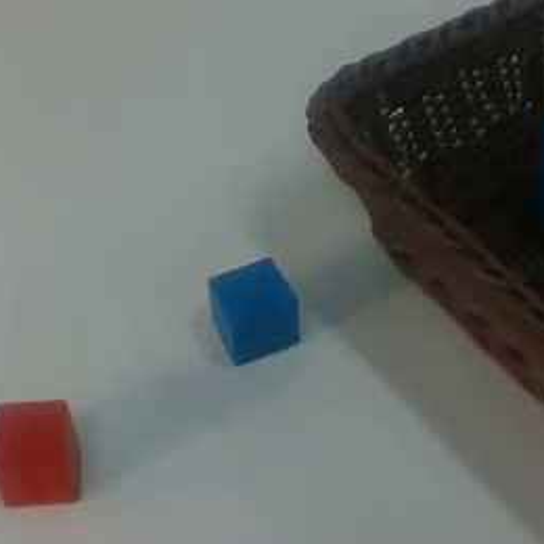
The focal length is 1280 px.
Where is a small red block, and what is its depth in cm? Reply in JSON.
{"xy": [34, 444], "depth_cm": 47.5}
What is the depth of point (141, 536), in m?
0.481
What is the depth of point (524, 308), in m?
0.452
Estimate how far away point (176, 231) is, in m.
0.593
